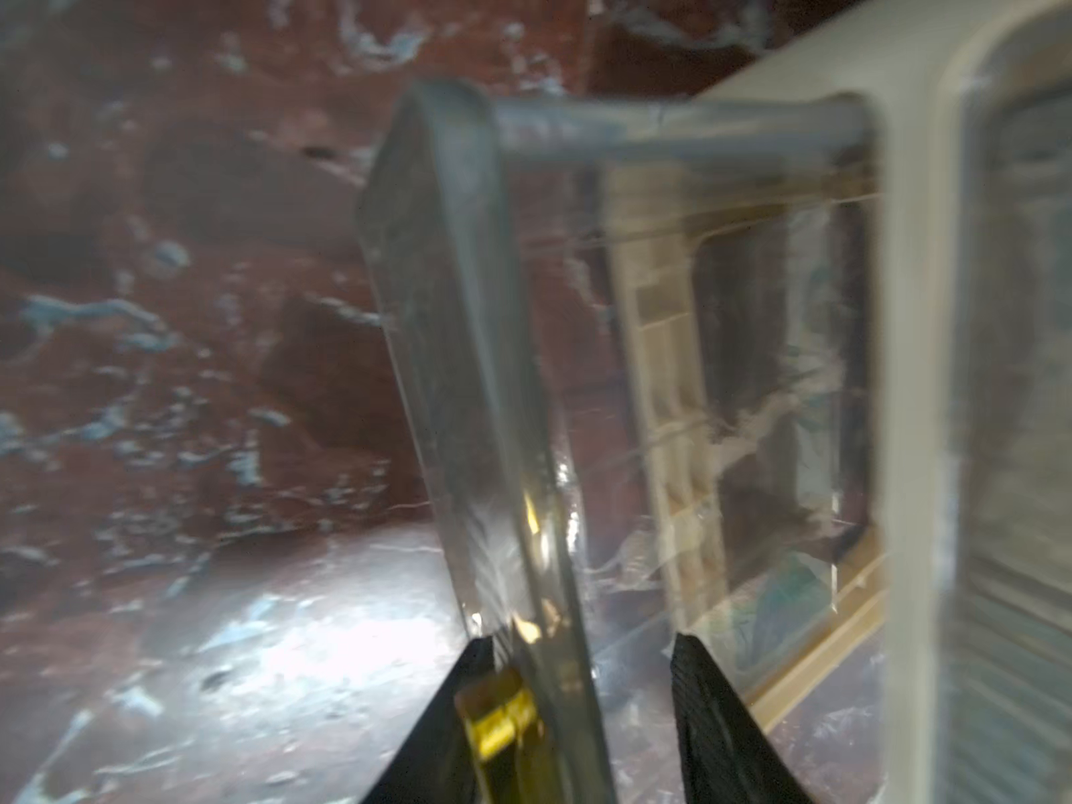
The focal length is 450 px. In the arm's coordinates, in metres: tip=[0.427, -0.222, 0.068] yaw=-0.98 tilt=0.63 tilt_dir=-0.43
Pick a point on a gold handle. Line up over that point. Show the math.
Gold handle: at (498, 716)
Going straight down, the gripper lands at: (501, 560)
Gap right in the image ≈ -0.023 m
Gap up in the image ≈ 0.007 m (as if seen from straight overhead; perspective puts the point's pixel below the landing spot)
Image right, in the arm's axes = (cos(yaw), sin(yaw)) = (cos(-0.98), sin(-0.98)) = (0.557, -0.830)
Image up, in the arm's axes = (-sin(yaw), cos(yaw)) = (0.830, 0.557)
Move = gap right · image right + gap up · image up = -0.023 · (0.557, -0.830) + 0.007 · (0.830, 0.557) = (-0.007, 0.023) m
Goal = tip + move = (0.427, -0.222) + (-0.007, 0.023) = (0.420, -0.199) m
Distance to move = √((-0.007)² + 0.023²) = 0.024 m
Lined up before the move (within 0.02 m)? 0.024 ≥ 0.02, so no
